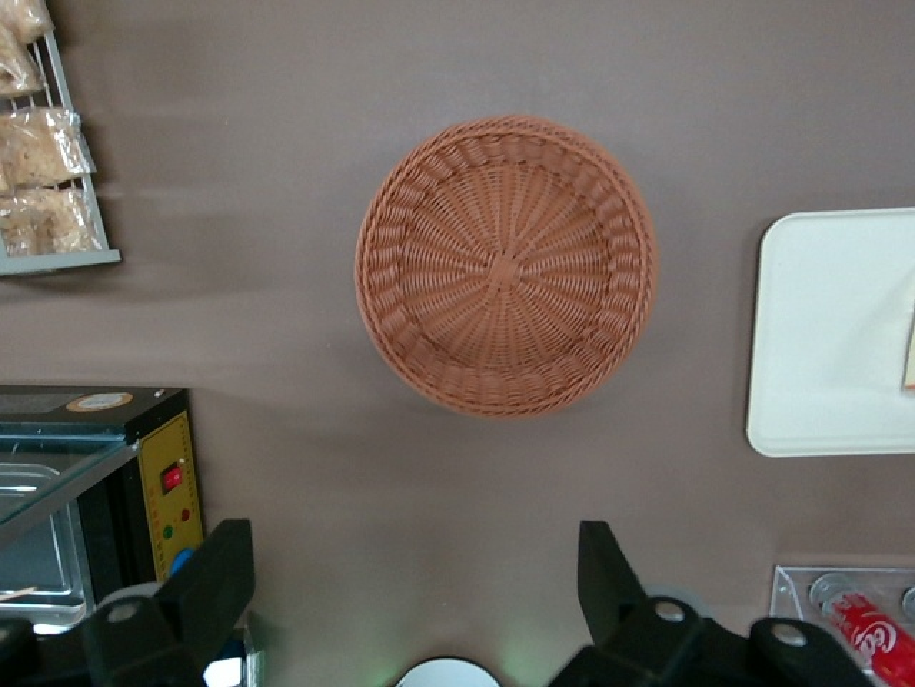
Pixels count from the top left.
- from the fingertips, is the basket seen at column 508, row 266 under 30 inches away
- Yes.
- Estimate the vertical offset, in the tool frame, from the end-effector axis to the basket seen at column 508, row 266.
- 2.7 inches up.
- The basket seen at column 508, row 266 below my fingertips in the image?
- No.
